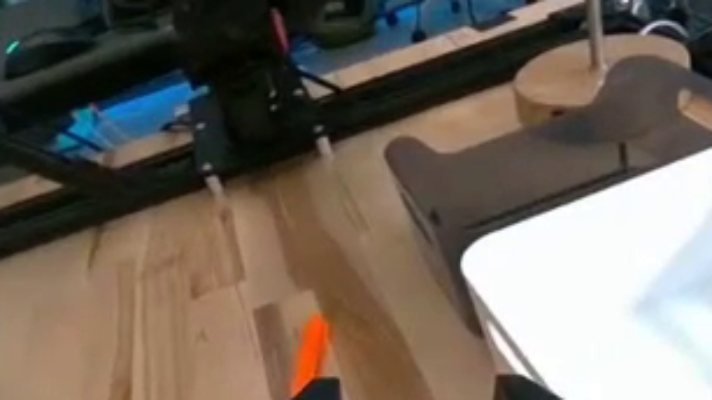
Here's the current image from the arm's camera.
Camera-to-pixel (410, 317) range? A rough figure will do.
0.47 m.

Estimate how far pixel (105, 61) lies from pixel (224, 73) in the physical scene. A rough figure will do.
Roughly 0.35 m in a straight line.

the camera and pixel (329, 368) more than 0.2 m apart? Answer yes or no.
yes

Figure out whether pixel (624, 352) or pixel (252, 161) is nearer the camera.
It looks like pixel (624, 352) is nearer.

